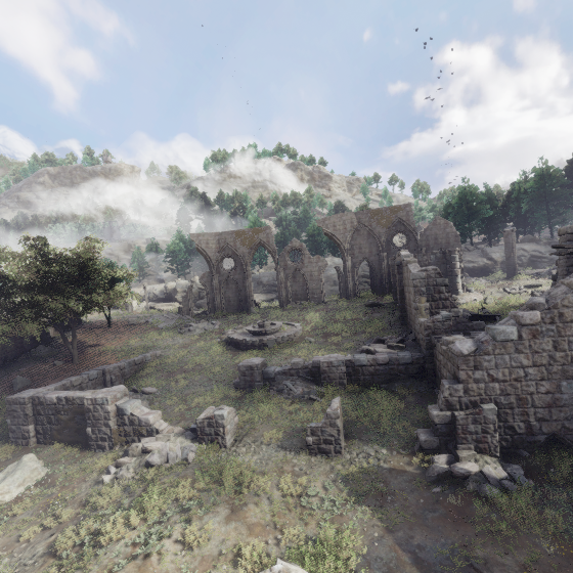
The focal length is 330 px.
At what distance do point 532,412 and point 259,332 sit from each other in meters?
18.2

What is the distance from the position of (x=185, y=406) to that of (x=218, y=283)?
23362mm

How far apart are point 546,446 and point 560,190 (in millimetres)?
52040

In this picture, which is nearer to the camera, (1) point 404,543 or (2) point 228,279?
(1) point 404,543

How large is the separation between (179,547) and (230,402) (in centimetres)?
859

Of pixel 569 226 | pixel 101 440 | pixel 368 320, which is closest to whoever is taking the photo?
pixel 101 440

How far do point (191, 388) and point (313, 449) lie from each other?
9959 mm

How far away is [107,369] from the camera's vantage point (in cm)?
2040

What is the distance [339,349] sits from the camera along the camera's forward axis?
2240cm

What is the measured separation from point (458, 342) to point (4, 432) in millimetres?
21985

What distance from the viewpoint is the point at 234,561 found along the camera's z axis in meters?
8.19

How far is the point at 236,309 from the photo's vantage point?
1553 inches

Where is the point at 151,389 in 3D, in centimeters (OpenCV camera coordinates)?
(-810, 624, 1947)

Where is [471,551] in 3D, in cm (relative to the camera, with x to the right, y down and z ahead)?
(474, 680, 813)

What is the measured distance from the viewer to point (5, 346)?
2761cm

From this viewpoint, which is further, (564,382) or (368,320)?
(368,320)

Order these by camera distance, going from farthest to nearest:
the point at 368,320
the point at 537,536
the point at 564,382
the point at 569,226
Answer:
the point at 368,320
the point at 569,226
the point at 564,382
the point at 537,536

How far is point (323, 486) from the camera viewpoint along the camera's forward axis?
35.8 ft

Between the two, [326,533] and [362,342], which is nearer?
[326,533]

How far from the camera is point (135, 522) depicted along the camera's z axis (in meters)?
8.87

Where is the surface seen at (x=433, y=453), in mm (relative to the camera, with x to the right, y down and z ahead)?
(5351, 6124, 11692)

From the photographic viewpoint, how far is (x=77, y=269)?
23.9 m

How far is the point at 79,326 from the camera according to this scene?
36.8 metres
